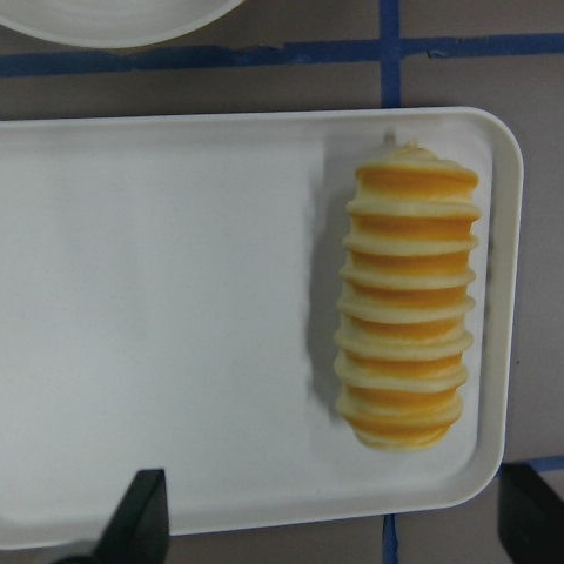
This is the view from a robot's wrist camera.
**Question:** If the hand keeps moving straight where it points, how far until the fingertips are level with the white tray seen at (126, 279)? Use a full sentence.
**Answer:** Ignoring sideways offset, the white tray seen at (126, 279) is ahead of the fingertips along the approach axis by 123 millimetres.

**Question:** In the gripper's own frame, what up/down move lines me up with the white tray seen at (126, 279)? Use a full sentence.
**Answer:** The up/down move of the end effector in its own frame that lines it up with the white tray seen at (126, 279) is 46 millimetres up.

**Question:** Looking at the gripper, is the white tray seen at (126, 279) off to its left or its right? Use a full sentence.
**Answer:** In this image, the white tray seen at (126, 279) sits on the gripper's left.

